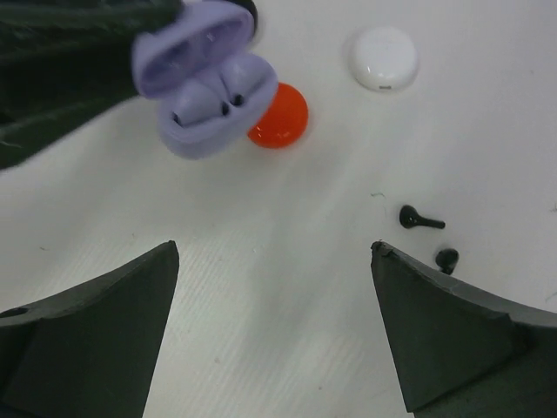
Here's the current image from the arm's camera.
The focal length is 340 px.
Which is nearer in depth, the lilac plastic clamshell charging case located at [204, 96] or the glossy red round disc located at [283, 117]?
The lilac plastic clamshell charging case
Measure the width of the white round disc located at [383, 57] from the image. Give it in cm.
4.9 cm
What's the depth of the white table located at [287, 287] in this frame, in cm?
23.4 cm
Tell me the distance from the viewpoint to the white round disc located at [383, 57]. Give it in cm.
24.4 cm
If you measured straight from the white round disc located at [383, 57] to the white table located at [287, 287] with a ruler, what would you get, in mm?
178 mm
